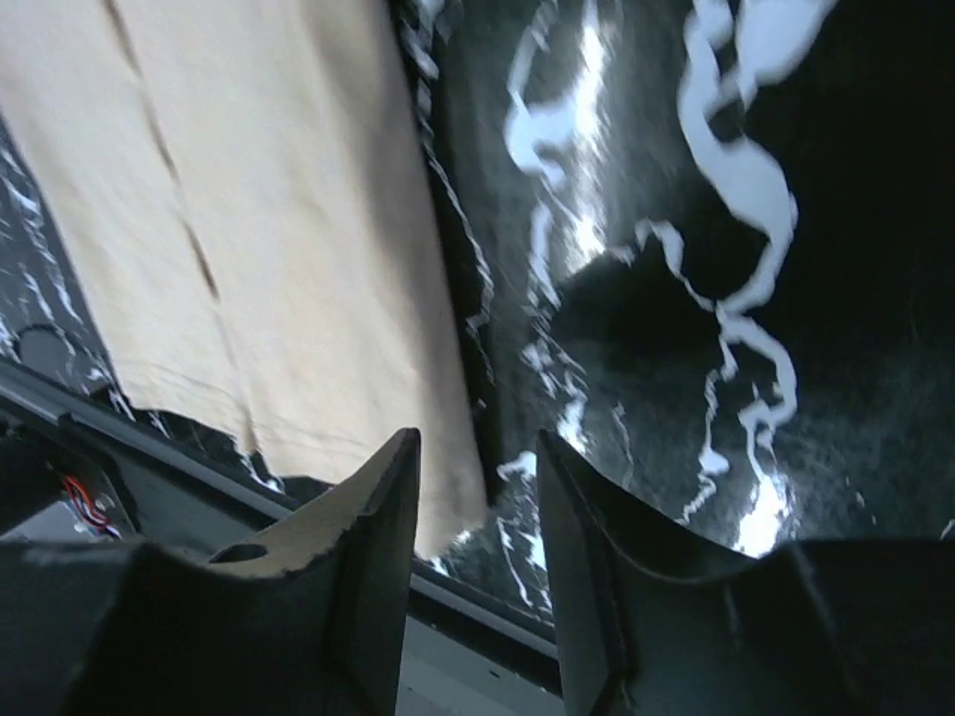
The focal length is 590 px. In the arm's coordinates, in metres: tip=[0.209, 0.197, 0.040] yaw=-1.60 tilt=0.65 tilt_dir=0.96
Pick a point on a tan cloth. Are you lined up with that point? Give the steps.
Tan cloth: pixel (220, 149)
Spot straight below the gripper: (532, 386)
Gap right in the picture ≈ -0.113 m
Gap up in the picture ≈ 0.057 m
Picture right, in the arm's axes = (cos(yaw), sin(yaw)) = (cos(-1.60), sin(-1.60)) = (-0.029, -1.000)
Picture up, in the arm's axes = (-sin(yaw), cos(yaw)) = (1.000, -0.029)
Move = gap right · picture right + gap up · picture up = -0.113 · (-0.029, -1.000) + 0.057 · (1.000, -0.029) = (0.060, 0.111) m
New position = tip + move = (0.209, 0.197) + (0.060, 0.111) = (0.269, 0.308) m
Distance to move = √(0.060² + 0.111²) = 0.126 m
Lined up (within 0.02 m)? 0.126 ≥ 0.02, so no
